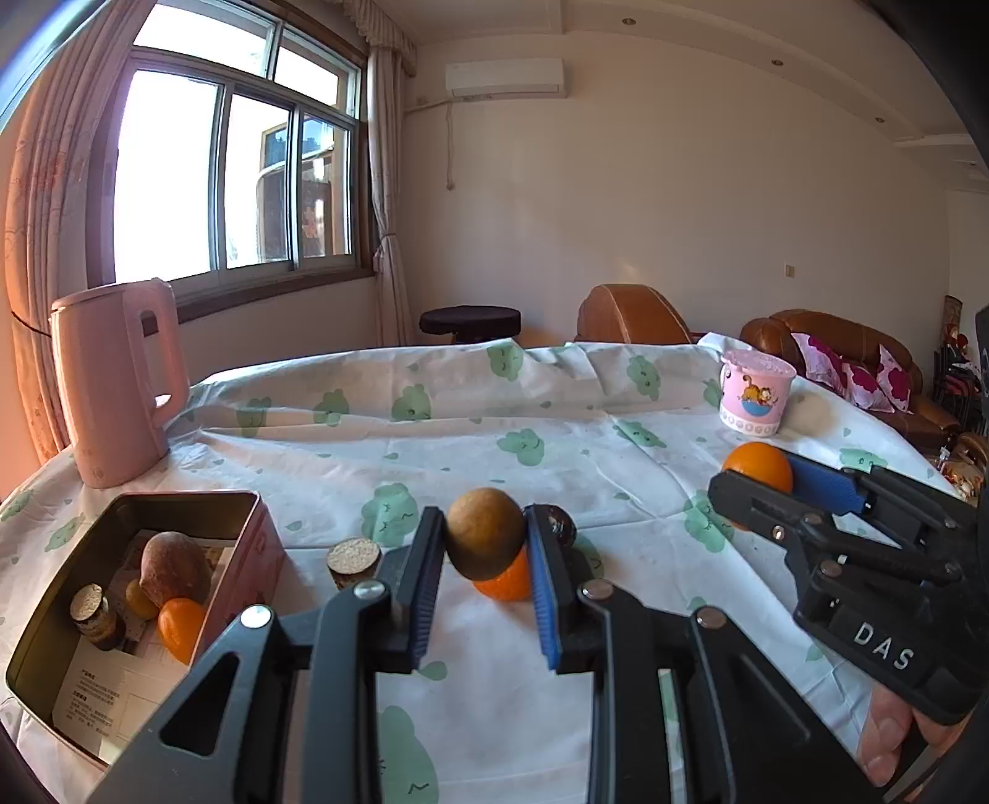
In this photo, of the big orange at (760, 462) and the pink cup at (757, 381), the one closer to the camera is the big orange.
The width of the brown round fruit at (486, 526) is 0.024 meters.
